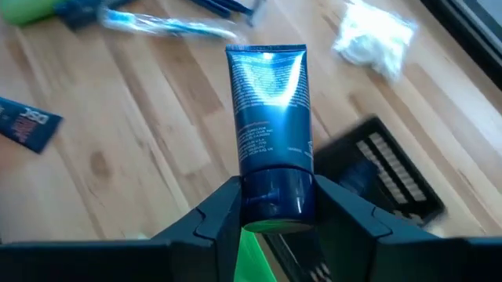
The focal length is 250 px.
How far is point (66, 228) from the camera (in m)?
0.257
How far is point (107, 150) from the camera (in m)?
0.280
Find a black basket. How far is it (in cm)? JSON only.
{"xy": [363, 161], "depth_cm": 26.3}
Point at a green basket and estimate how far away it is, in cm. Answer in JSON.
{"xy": [253, 270], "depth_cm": 21.1}
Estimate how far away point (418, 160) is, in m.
0.295
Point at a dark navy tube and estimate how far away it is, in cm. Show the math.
Pixel: (269, 81)
Opposite edges: (238, 140), (310, 135)
Span in the image = √((310 - 238)² + (140 - 135)²) = 72 px
Physical span ≈ 3.1 cm
Depth = focal length · physical span / span in the image = 250 · 3.1 / 72 = 10.8 cm
